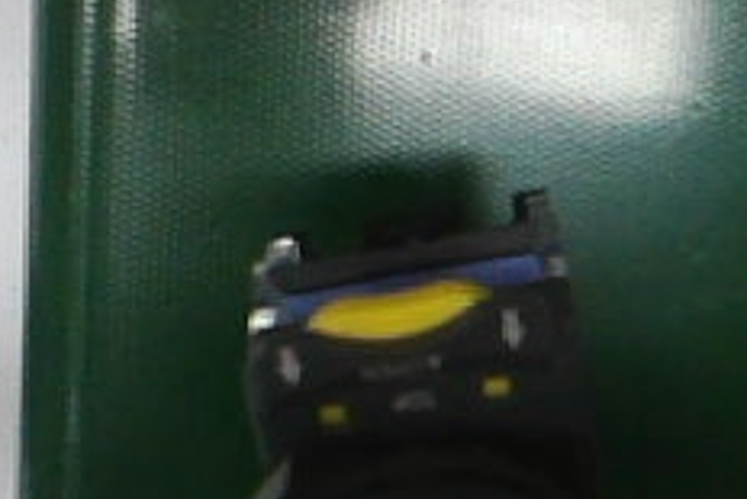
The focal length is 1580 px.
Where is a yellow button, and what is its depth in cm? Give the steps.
Location: (365, 320)
Opposite edges: (310, 329), (488, 298)
Apparent span = √((488 - 310)² + (329 - 298)²) = 181 px
Real span ≈ 1.5 cm
Depth = focal length × real span / apparent span = 1580 × 1.5 / 181 = 13.1 cm
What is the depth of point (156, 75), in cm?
18.1
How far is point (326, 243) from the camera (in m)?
0.18
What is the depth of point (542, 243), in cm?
13.9
